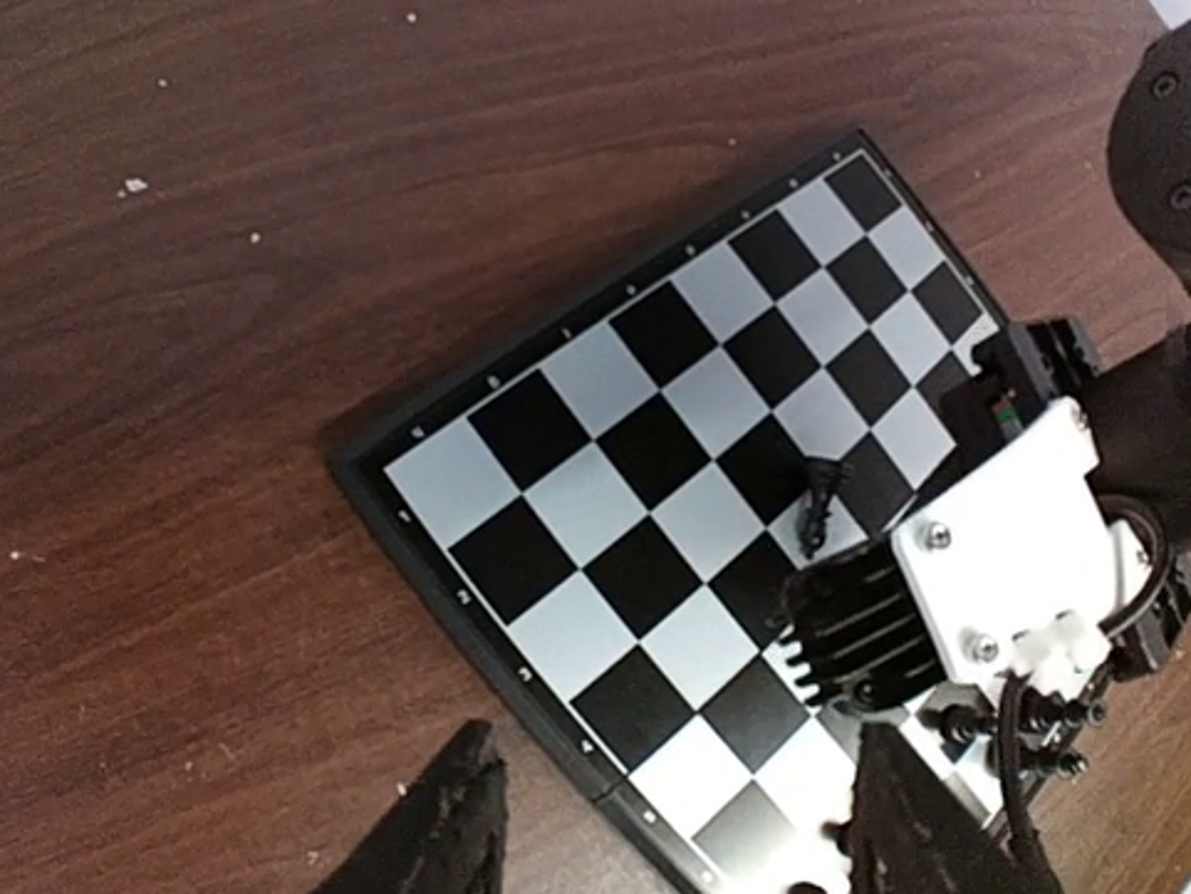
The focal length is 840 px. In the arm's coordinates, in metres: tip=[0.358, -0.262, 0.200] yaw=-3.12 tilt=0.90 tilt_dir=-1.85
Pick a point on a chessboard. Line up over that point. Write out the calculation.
Chessboard: at (588, 503)
Going straight down, the gripper lands at: (486, 704)
Gap right in the picture ~ 0.029 m
Gap up in the picture ~ 0.069 m
Picture right, in the arm's axes = (cos(yaw), sin(yaw)) = (cos(-3.12), sin(-3.12)) = (-1.000, -0.022)
Picture up, in the arm's axes = (-sin(yaw), cos(yaw)) = (0.022, -1.000)
Move = gap right * picture right + gap up * picture up = 0.029 * (-1.000, -0.022) + 0.069 * (0.022, -1.000) = (-0.027, -0.070) m
New position = tip + move = (0.358, -0.262) + (-0.027, -0.070) = (0.331, -0.332) m
Length of the move = sqrt((-0.027)**2 + (-0.070)**2) = 0.075 m
Lined up to begin with (within 0.02 m)? 0.075 >= 0.02, so no
